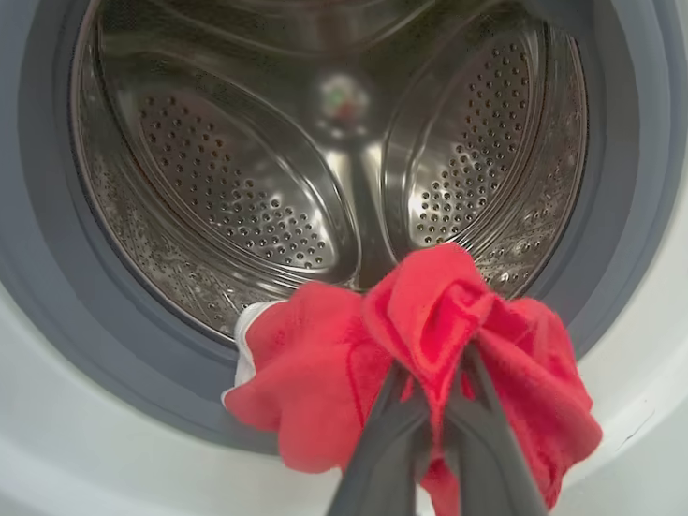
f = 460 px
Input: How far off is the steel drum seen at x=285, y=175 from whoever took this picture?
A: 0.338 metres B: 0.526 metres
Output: B
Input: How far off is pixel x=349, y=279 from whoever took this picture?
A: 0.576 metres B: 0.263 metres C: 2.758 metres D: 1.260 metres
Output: A
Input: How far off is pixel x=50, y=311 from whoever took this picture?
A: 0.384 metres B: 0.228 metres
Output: B
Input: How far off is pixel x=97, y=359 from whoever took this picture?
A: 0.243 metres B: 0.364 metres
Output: A
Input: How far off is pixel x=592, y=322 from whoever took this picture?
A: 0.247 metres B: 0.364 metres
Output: A
